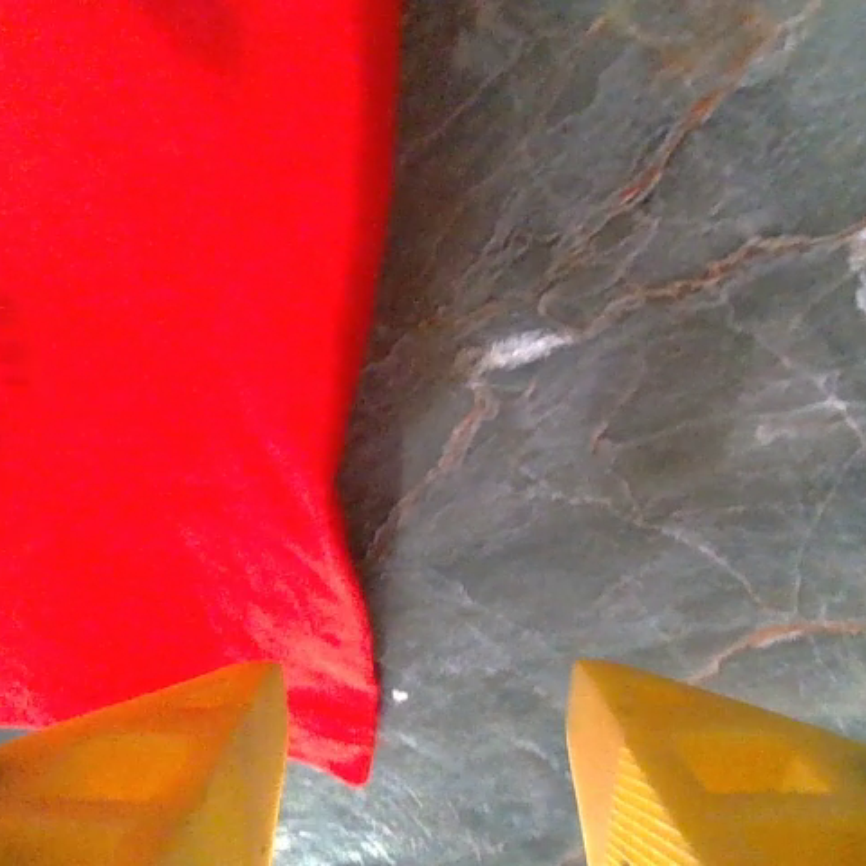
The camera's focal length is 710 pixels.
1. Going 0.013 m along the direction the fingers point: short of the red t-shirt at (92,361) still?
yep
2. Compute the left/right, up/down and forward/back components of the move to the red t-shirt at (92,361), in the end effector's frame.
0.050 m left, 0.035 m up, 0.031 m forward
